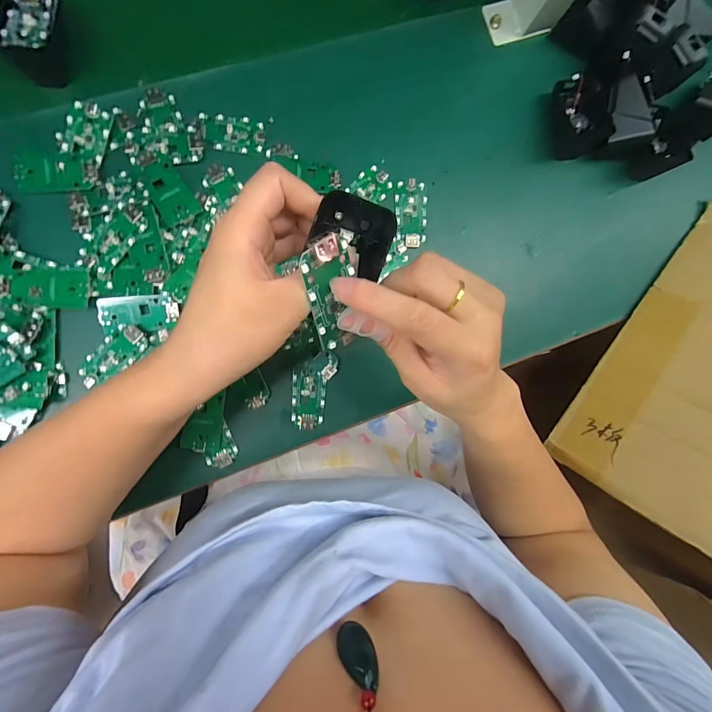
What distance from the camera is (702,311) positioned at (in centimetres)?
37.7

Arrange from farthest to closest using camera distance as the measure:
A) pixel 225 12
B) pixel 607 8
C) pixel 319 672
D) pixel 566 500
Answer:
pixel 225 12, pixel 607 8, pixel 566 500, pixel 319 672

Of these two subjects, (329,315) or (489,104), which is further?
(489,104)

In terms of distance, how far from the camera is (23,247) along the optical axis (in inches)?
11.90

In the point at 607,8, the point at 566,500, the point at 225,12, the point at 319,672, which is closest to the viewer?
the point at 319,672

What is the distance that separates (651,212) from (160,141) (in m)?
0.484

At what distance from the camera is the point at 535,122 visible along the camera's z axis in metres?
0.368

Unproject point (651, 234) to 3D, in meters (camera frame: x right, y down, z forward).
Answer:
(0.312, -0.129, 0.387)

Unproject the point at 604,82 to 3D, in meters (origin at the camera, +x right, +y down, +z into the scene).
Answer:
(0.241, -0.264, 0.353)

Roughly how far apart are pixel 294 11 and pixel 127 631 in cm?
53.1

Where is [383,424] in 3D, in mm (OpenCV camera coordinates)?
(32, 80, 428)

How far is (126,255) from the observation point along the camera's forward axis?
30.8 centimetres

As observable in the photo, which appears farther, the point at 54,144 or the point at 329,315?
the point at 54,144

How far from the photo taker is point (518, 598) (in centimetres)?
17.0

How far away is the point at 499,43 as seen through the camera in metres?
0.365

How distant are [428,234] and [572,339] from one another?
187 mm

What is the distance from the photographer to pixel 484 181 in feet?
1.190

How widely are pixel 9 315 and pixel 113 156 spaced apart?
157 millimetres

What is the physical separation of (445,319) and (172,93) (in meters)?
0.329

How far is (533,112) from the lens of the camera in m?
0.367

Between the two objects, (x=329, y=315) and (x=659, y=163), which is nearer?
(x=329, y=315)

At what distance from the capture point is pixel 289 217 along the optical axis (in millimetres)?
206

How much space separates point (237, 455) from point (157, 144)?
0.280m
